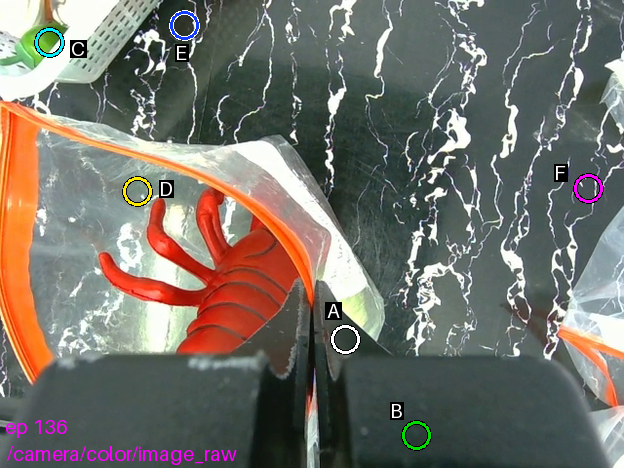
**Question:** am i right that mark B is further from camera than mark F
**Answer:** No.

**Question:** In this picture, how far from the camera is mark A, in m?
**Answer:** 0.088

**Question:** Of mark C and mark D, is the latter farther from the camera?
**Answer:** Yes.

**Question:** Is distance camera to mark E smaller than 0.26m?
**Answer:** No.

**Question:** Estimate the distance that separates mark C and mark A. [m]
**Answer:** 0.345

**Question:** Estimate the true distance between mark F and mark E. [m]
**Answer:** 0.434

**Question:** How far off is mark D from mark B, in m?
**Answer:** 0.401

